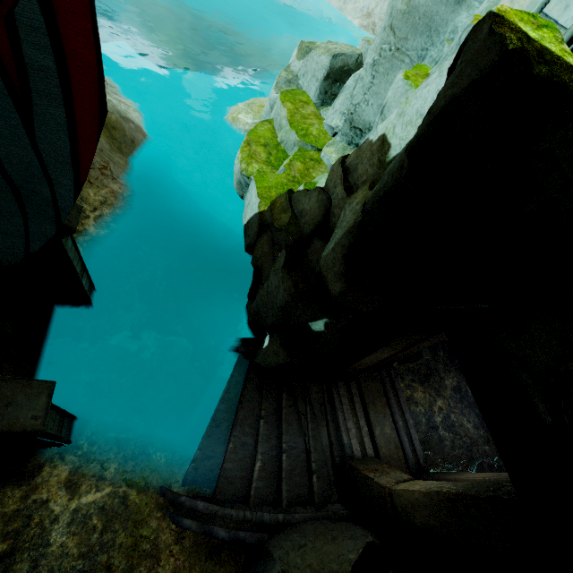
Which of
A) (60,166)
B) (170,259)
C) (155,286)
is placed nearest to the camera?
(60,166)

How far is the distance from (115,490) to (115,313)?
436 centimetres

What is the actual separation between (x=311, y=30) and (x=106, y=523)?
44.0 m

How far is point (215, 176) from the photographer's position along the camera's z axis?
12.8 metres

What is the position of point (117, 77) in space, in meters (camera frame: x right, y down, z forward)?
(-8.09, -10.02, 13.73)

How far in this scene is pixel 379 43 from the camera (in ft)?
25.5

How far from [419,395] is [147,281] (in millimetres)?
8603

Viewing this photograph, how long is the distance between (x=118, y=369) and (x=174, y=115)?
12.2 metres

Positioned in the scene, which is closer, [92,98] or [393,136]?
[92,98]

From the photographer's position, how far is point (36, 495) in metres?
5.46

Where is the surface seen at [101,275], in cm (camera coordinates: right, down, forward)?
(-557, -34, 863)

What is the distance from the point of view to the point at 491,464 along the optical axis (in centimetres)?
707

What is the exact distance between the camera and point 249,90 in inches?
696

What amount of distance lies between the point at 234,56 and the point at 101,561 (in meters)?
35.7

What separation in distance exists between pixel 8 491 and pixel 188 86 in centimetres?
1780

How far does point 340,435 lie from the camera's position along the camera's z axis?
21.3 feet

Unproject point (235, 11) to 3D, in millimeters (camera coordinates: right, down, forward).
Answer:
(-5438, -29594, 30797)

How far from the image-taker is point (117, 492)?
5930 millimetres

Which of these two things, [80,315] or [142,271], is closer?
[80,315]

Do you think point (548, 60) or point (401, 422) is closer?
point (548, 60)

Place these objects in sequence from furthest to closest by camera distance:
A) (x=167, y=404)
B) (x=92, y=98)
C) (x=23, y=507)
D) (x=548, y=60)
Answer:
(x=167, y=404), (x=23, y=507), (x=548, y=60), (x=92, y=98)

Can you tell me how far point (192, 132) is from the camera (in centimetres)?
1389

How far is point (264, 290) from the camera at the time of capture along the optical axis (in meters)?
7.39
